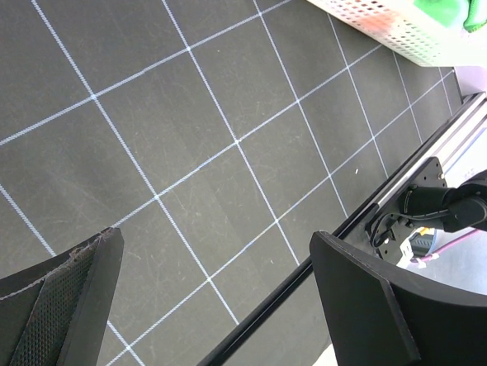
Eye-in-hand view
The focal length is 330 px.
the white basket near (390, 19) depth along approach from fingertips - 31 cm
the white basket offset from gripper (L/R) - right: 20 cm
